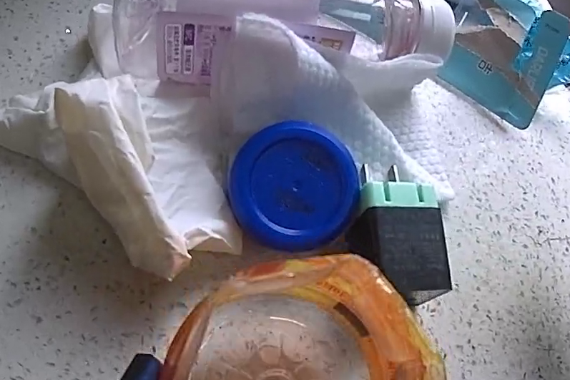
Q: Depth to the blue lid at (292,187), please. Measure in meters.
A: 0.138 m or so.
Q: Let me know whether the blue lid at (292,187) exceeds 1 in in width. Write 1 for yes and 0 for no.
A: 1
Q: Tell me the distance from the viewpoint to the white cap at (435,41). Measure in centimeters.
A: I'd estimate 15.6 cm.
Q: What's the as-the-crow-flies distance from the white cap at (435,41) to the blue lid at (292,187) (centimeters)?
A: The distance is about 9.0 cm.
